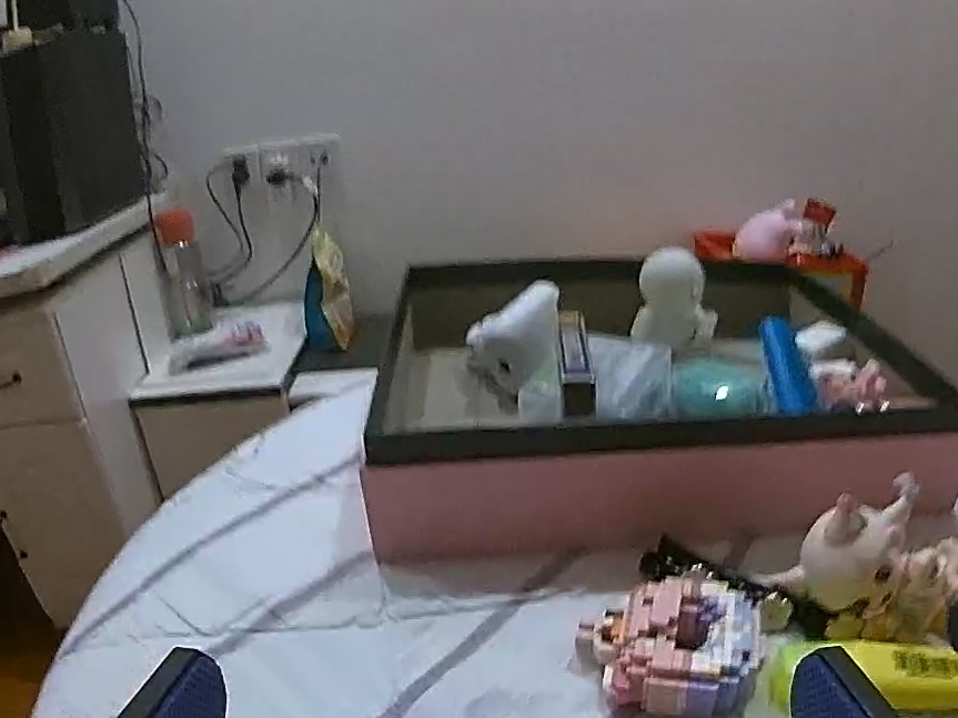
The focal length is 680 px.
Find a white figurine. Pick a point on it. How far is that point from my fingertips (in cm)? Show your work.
Where the fingertips would meet: at (501, 633), depth ≈ 13.1 cm
White figurine: at (508, 343), depth ≈ 37.0 cm
Ahead = object depth − fingertip depth = 37.0 − 13.1 = 23.9 cm
Right of the fingertips ≈ 0.4 cm
Down from the fingertips ≈ -9.6 cm
Distance = √(ahead² + right² + down²) = √(23.9² + 0.4² + (-9.6)²) = 25.8 cm
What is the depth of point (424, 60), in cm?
116.8
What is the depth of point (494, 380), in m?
0.414
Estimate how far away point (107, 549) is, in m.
1.073
